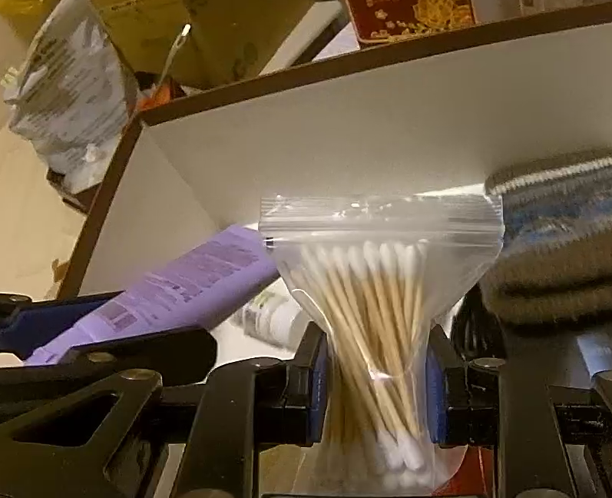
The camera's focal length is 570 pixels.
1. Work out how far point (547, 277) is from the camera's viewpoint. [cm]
The depth is 21.8cm.
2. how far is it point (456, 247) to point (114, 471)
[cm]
Around 10.6cm.
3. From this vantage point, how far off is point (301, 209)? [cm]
Somewhere near 15.9cm.
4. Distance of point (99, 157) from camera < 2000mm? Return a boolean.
true
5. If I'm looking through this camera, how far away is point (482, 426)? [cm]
Its depth is about 9.5cm.
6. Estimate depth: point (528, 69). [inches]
10.7in or so.
